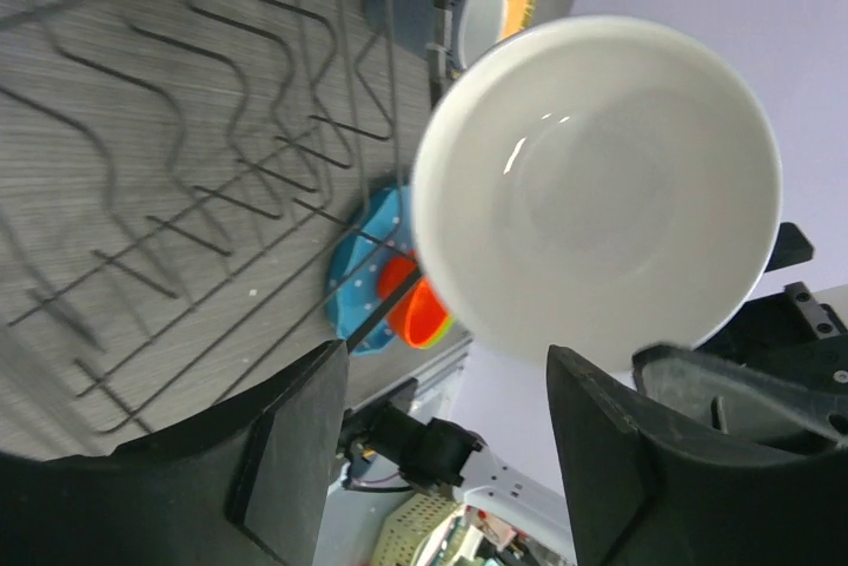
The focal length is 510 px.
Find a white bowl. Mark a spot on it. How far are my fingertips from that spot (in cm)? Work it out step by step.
Where the fingertips would meet: at (442, 347), depth ≈ 14.9 cm
White bowl: at (597, 189), depth ≈ 18.5 cm
Forward = object depth − fingertip depth = 18.5 − 14.9 = 3.6 cm
Right of the fingertips ≈ 5.6 cm
Down from the fingertips ≈ -5.3 cm
Straight-line distance = √(forward² + right² + down²) = √(3.6² + 5.6² + (-5.3)²) = 8.5 cm
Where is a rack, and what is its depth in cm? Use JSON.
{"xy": [187, 132], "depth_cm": 28.7}
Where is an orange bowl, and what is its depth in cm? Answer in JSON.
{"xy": [406, 321], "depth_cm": 49.5}
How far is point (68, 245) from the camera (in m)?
0.253
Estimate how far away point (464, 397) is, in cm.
98.4
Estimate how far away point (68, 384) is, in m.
0.283
